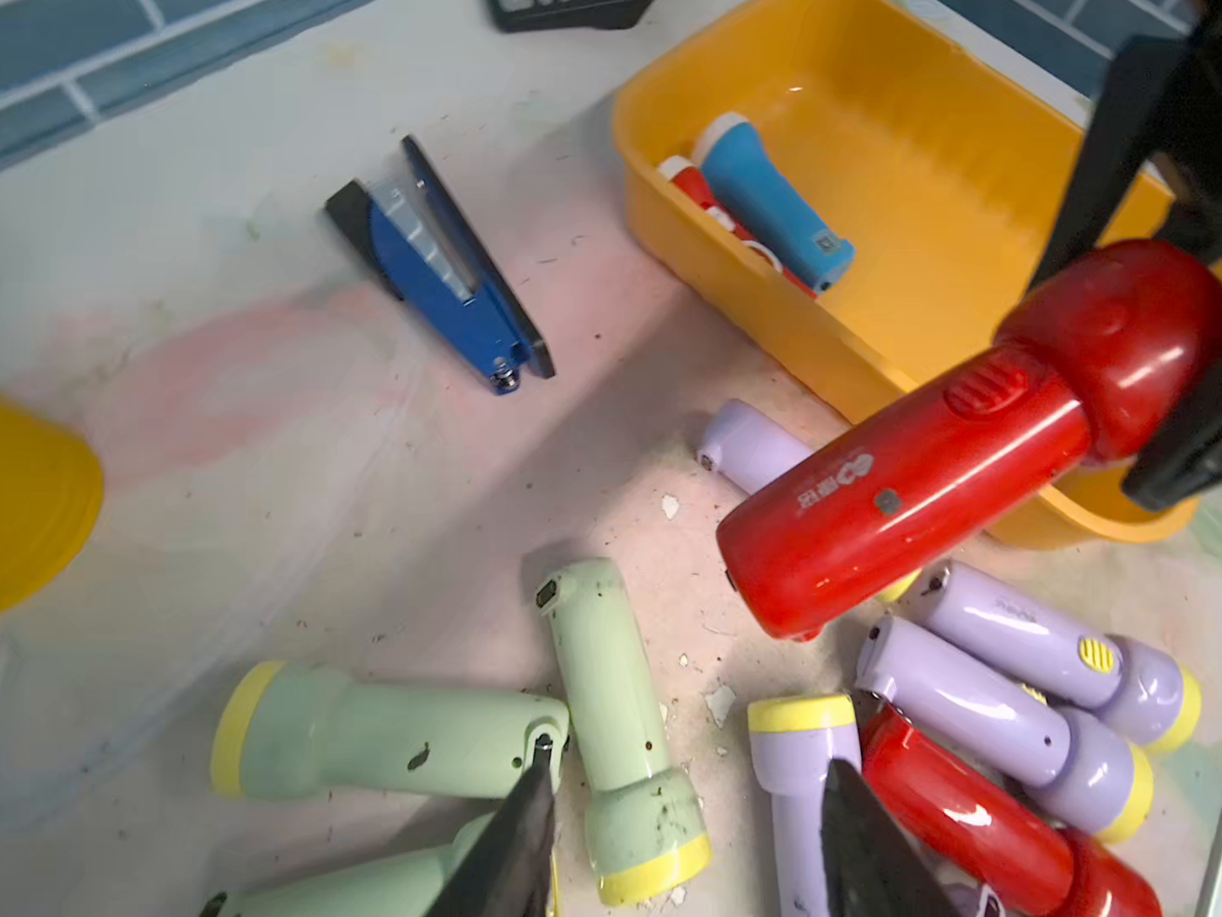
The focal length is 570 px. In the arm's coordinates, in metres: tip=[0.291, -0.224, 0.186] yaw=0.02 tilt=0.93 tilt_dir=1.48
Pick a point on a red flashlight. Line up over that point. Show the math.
Red flashlight: pixel (1112, 338)
Spot straight below the gripper: (634, 753)
Error right in the image ≈ 0.088 m
Error up in the image ≈ 0.075 m
Image right, in the arm's axes = (cos(yaw), sin(yaw)) = (cos(0.02), sin(0.02)) = (1.000, 0.020)
Image up, in the arm's axes = (-sin(yaw), cos(yaw)) = (-0.020, 1.000)
Move = error right × image right + error up × image up = 0.088 × (1.000, 0.020) + 0.075 × (-0.020, 1.000) = (0.086, 0.077) m
Goal = tip + move = (0.291, -0.224) + (0.086, 0.077) = (0.377, -0.147) m
Distance to move = √(0.086² + 0.077²) = 0.115 m
Lined up already (within 0.02 m)? 0.115 ≥ 0.02, so no
